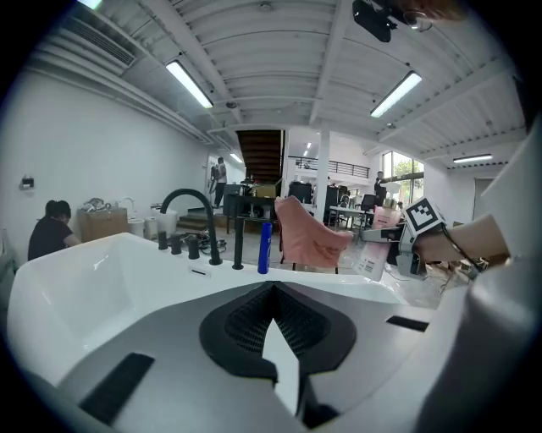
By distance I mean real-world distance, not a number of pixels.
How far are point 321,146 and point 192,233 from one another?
342.1 cm

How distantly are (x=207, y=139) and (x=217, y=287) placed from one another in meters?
4.301

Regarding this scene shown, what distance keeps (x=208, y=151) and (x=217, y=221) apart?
2.778 metres

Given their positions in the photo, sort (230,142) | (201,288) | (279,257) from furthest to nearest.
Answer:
1. (230,142)
2. (279,257)
3. (201,288)

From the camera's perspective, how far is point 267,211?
317.5 centimetres

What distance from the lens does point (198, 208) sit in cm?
398.8

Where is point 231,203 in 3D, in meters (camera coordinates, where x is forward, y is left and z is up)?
(2.869, 0.921, 0.321)

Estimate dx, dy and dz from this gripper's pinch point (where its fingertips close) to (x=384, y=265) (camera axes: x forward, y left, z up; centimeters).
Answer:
(14.1, -28.0, -6.9)

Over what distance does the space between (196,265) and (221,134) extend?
4.191m

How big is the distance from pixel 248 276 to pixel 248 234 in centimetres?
242.9

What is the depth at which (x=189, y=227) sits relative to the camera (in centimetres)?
279.0

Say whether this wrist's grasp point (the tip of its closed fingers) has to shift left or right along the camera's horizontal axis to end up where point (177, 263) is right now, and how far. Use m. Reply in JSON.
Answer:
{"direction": "left", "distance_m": 0.400}

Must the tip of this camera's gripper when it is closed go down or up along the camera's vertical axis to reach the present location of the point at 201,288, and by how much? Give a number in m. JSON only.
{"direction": "down", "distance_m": 0.195}

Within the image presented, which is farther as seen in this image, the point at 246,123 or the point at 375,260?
the point at 246,123

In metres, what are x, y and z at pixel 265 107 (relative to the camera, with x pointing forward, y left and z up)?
(2.366, 0.135, 2.477)

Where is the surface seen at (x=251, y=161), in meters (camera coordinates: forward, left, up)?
(4.064, 0.655, 1.860)

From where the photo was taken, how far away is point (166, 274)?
1.287ft

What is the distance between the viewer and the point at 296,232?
1093 mm

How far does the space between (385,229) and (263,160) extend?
13.874 feet

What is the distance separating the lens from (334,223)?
2.952 metres

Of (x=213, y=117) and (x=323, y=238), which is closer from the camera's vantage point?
(x=323, y=238)

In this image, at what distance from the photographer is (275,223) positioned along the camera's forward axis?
2944 millimetres

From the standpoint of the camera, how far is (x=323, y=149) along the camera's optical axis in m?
2.723

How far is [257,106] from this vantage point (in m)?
2.347

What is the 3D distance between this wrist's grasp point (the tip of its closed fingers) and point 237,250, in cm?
36.4

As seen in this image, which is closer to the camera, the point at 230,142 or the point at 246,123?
the point at 246,123

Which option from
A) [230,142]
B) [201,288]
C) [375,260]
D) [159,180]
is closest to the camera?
[375,260]
